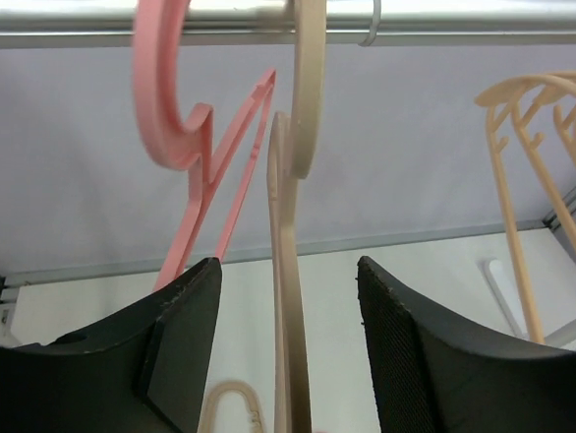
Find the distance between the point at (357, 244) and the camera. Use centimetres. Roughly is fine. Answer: 80 cm from the camera.
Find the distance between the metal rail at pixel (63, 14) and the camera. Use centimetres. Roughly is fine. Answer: 11 cm from the camera.
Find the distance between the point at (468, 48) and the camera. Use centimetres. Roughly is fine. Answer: 51 cm from the camera.
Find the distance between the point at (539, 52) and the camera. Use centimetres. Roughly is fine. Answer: 54 cm from the camera.
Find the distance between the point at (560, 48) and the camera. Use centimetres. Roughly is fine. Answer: 55 cm from the camera.
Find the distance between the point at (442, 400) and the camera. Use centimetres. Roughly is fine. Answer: 7 cm from the camera.
